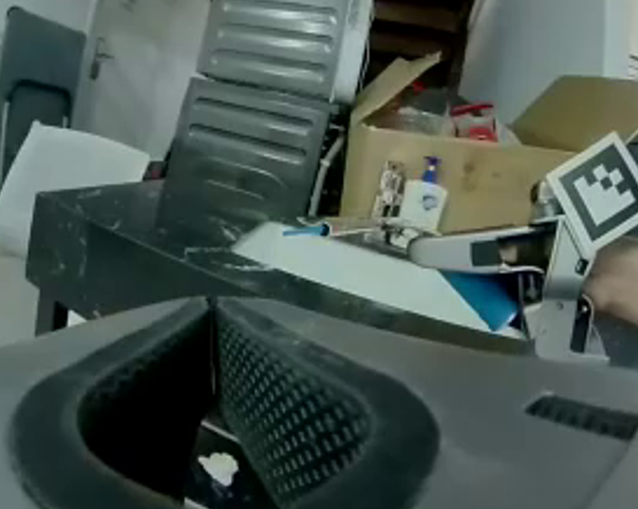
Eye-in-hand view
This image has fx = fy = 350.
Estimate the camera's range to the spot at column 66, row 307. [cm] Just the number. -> 48.3
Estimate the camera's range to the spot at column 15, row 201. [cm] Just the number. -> 84.0
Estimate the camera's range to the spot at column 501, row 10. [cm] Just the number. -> 178.6
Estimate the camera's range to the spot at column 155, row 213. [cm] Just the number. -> 53.9
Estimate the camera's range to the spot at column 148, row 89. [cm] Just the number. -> 295.0
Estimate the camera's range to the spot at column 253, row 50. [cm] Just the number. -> 101.3
